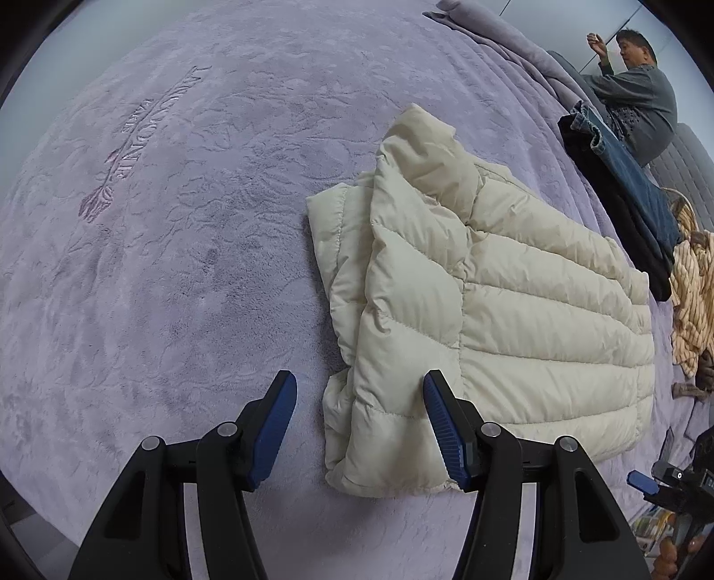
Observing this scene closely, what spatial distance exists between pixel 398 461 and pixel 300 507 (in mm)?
83

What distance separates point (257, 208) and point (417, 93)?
10.24 inches

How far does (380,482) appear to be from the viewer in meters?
0.121

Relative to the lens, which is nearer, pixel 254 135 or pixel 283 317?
pixel 283 317

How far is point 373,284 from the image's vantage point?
0.128 metres

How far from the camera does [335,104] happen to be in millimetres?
227

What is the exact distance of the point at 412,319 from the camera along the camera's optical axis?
0.438ft

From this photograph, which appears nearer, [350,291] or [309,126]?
[350,291]

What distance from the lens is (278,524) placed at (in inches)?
5.29

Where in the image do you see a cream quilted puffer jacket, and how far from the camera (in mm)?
(491,304), 163 mm

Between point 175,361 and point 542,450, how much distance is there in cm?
19.9

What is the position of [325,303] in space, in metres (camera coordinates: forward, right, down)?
(0.182, -0.023, 0.000)

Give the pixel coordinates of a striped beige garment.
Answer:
(692, 304)

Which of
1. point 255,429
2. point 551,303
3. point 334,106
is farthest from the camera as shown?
point 334,106

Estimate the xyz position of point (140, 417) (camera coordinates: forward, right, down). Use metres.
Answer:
(0.134, -0.152, 0.079)

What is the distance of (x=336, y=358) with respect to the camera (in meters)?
0.177

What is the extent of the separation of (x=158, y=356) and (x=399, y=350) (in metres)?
0.157

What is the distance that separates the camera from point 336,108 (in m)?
0.226

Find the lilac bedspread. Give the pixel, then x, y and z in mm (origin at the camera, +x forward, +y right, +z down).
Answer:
(179, 268), at (163, -127, -25)

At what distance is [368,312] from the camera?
0.426 feet

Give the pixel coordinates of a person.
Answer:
[638,85]
